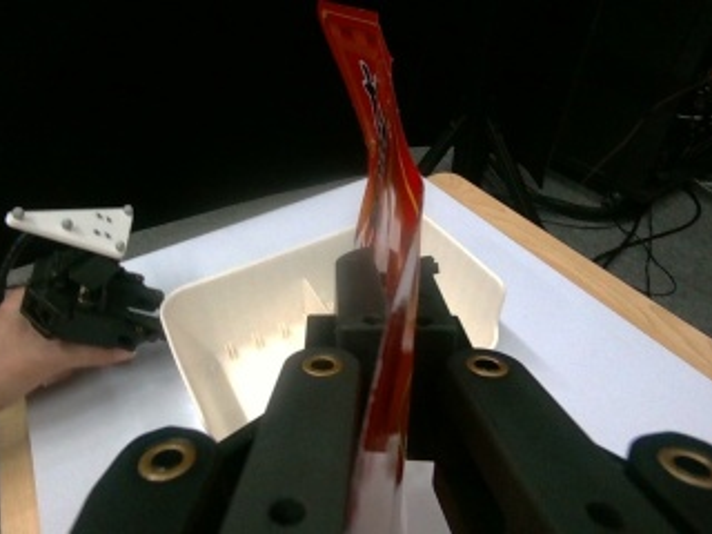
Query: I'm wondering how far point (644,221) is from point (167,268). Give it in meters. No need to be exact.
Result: 1.56 meters
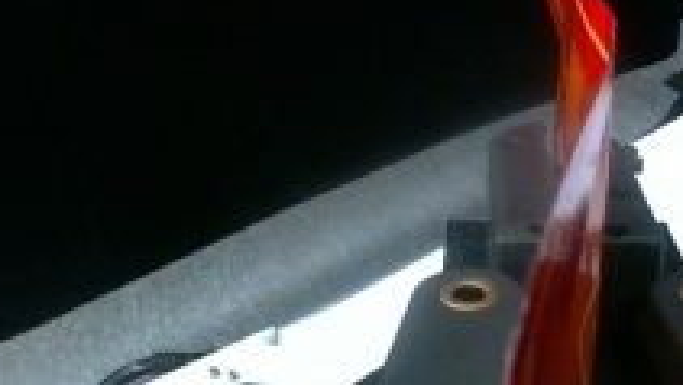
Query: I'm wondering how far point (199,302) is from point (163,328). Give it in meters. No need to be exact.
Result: 0.08 meters
